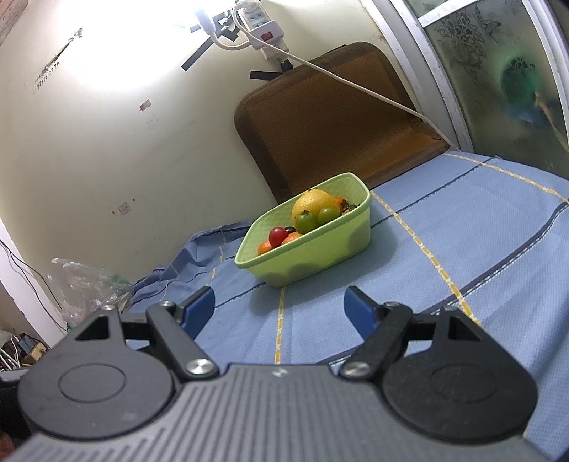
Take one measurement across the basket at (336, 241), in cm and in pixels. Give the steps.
Real size ≈ 15.0 cm
Edge pixels: (242, 268), (370, 202)
Size in the image = √((370 − 242)² + (268 − 202)²) = 144 px
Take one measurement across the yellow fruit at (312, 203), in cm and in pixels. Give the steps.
Real size ≈ 5.7 cm
Edge pixels: (292, 210), (334, 197)
Size in the image = √((334 − 292)² + (210 − 197)²) = 44 px
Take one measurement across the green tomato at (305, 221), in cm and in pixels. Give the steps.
Real size ≈ 2.7 cm
Edge pixels: (295, 227), (315, 217)
Size in the image = √((315 − 295)² + (227 − 217)²) = 22 px
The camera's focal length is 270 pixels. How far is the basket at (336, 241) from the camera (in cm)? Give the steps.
Depth = focal length × real size / size in the image = 270 × 15.0 / 144 = 28.1 cm
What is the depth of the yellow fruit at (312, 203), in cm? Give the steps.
Depth = focal length × real size / size in the image = 270 × 5.7 / 44 = 35.0 cm
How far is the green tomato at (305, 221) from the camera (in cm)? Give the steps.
Depth = focal length × real size / size in the image = 270 × 2.7 / 22 = 33.1 cm
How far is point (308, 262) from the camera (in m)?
0.281
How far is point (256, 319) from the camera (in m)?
0.275
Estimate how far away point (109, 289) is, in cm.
57.1
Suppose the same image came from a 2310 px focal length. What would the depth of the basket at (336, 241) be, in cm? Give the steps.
Depth = focal length × real size / size in the image = 2310 × 15.0 / 144 = 240.6 cm
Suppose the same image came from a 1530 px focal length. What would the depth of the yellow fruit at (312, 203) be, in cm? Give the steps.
Depth = focal length × real size / size in the image = 1530 × 5.7 / 44 = 198.2 cm
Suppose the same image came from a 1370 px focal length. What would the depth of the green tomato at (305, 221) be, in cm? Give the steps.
Depth = focal length × real size / size in the image = 1370 × 2.7 / 22 = 168.1 cm
